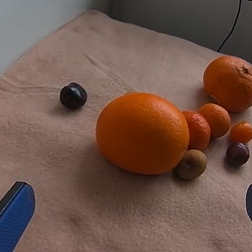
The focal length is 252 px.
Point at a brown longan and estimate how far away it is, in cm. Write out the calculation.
Position in the image: (189, 164)
Edge pixels: (183, 179), (201, 151)
Span in the image = sqrt((201 - 183)^2 + (179 - 151)^2) = 33 px
Real span ≈ 2.9 cm
Distance = focal length * real span / span in the image = 252 * 2.9 / 33 = 22.1 cm
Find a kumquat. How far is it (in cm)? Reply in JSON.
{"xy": [241, 132], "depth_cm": 25.2}
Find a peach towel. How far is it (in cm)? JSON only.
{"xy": [105, 248], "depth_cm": 15.3}
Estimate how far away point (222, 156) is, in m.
0.24
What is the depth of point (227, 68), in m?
0.28
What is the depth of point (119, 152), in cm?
18.4
